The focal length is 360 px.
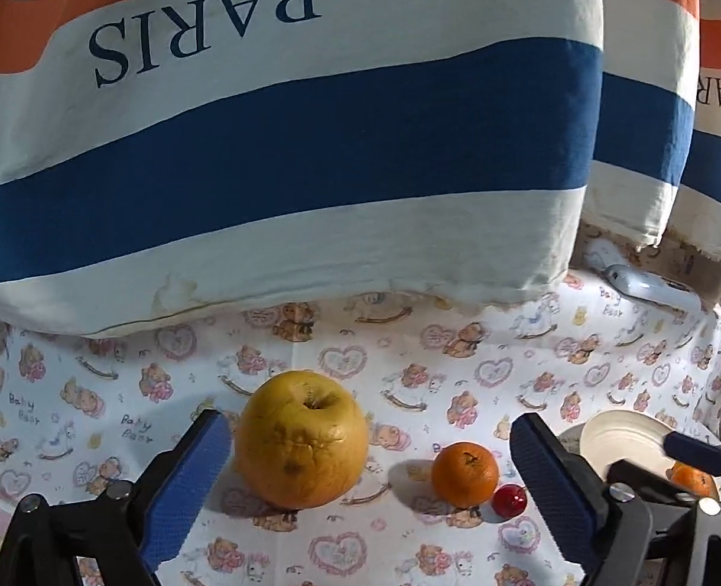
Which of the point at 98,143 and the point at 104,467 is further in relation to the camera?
the point at 104,467

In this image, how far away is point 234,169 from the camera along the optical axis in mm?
160

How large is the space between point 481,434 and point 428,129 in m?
0.263

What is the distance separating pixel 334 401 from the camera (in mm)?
218

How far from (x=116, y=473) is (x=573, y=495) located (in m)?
0.276

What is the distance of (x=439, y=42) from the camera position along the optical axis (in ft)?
0.432

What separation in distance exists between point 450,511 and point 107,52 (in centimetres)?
35.5

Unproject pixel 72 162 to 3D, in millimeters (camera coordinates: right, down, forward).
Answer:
(-157, -74, 143)

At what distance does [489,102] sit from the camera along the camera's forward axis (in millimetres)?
126

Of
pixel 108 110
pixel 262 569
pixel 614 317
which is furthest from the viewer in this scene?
pixel 614 317

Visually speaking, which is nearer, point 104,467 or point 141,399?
point 104,467

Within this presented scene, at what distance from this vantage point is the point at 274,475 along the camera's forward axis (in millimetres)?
183

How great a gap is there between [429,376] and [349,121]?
0.699 ft

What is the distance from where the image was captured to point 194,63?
0.142m

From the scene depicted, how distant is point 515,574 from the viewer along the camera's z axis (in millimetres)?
172

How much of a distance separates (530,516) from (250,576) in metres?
0.206

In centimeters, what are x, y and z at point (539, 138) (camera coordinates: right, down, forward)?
(6.9, -6.1, 12.0)

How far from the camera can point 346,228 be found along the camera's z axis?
0.171 metres

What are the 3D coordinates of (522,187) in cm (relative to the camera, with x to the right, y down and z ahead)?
(6.3, -4.2, 12.8)

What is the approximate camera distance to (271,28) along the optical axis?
0.138 m

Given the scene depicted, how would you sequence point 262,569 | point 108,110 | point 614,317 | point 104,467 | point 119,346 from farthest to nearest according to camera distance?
point 614,317
point 119,346
point 104,467
point 262,569
point 108,110

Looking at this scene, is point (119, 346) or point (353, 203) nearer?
point (353, 203)

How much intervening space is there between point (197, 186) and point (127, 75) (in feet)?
0.254
